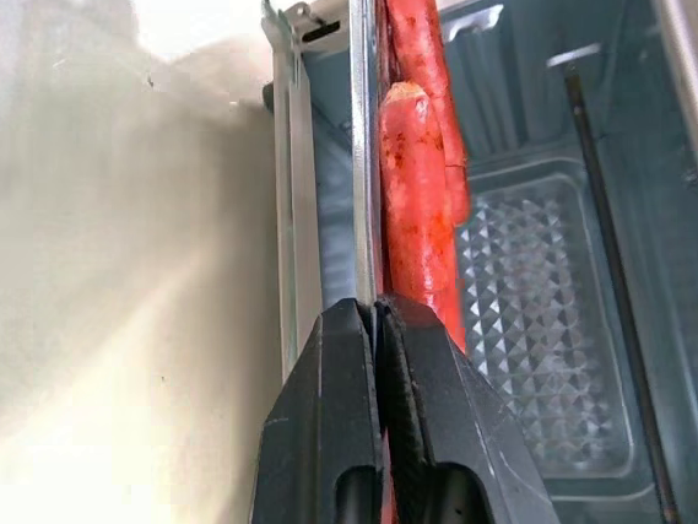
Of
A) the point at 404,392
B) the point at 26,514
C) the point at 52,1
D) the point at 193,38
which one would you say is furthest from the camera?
the point at 193,38

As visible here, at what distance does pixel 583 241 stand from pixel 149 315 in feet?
0.824

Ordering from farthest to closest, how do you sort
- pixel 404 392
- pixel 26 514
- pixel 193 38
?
pixel 193 38 > pixel 26 514 > pixel 404 392

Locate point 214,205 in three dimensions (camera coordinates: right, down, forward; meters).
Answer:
(-0.064, -0.027, 0.229)

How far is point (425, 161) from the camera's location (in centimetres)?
10.8

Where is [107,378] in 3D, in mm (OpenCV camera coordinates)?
(-81, 39, 158)

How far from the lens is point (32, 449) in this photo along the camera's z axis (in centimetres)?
13.0

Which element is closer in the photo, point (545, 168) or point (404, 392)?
point (404, 392)

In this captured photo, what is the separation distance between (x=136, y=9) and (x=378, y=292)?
0.194 m

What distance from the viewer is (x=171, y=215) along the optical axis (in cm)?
20.5

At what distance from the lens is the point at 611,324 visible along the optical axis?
282 mm

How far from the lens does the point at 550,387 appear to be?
0.943ft

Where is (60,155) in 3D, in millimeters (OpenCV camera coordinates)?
(-98, -36, 161)

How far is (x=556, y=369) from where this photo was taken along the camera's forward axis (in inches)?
11.35

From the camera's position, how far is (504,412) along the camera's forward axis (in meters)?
0.065

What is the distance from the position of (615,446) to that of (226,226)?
24.1 cm

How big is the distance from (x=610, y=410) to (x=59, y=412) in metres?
0.271

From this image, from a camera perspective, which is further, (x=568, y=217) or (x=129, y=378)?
(x=568, y=217)

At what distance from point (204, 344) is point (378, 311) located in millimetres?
133

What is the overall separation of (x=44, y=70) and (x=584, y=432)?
1.015ft

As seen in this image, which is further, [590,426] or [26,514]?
[590,426]

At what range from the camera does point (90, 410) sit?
0.150m

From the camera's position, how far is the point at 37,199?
14.9 cm
